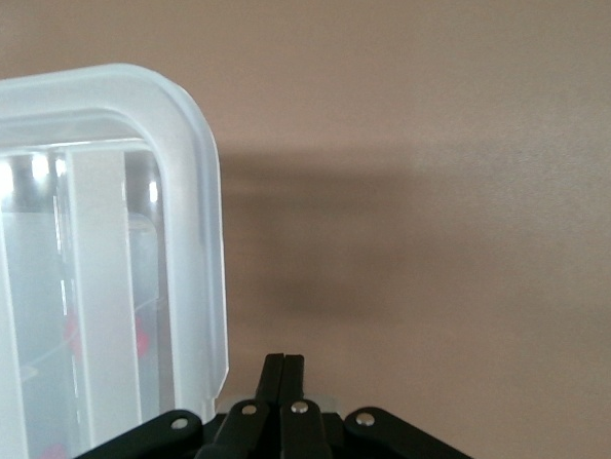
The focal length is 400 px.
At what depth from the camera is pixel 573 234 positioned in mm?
245

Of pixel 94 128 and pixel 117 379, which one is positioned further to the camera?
pixel 117 379

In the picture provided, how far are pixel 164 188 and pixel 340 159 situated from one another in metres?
0.165

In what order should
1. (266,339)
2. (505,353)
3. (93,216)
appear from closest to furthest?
(505,353) < (93,216) < (266,339)

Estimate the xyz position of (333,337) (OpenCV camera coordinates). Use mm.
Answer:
(21, 82, 301)

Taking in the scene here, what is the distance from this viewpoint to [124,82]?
14.4 cm

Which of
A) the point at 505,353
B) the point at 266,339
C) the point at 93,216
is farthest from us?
the point at 266,339

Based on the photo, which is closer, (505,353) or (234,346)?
(505,353)

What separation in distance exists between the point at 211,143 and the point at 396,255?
17.3cm

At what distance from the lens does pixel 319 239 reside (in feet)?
0.977

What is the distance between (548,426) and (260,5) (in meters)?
0.359

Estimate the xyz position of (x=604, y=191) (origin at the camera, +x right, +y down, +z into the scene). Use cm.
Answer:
(18.2, -2.3, 23.8)

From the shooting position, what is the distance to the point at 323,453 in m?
0.090

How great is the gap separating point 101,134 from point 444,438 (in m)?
0.291

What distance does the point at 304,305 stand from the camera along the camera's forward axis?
306 mm

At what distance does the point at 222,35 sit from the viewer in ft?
1.007

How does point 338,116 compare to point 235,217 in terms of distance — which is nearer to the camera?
point 338,116

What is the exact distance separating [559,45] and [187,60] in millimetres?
263

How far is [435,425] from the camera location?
0.282 meters

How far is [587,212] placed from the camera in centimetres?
24.2

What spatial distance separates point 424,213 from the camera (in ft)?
0.894

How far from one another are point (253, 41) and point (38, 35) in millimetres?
218

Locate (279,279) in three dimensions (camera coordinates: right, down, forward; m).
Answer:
(-0.020, 0.039, 0.311)
